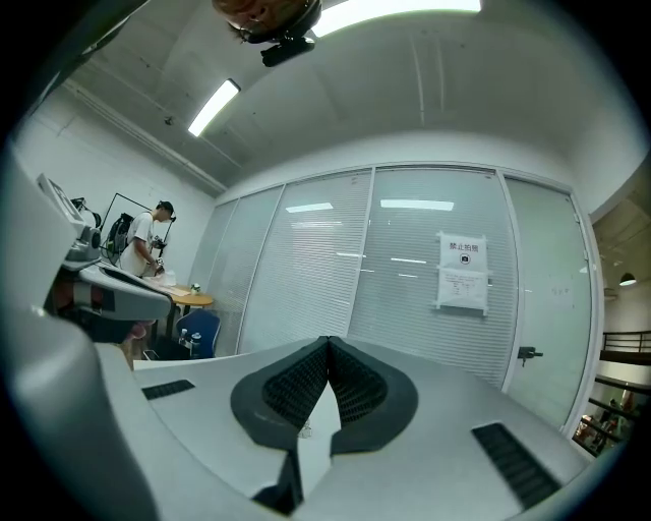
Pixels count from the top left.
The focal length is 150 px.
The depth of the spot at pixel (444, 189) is 0.93 m.
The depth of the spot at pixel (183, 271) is 2.32 m.
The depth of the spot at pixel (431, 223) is 0.92 m.
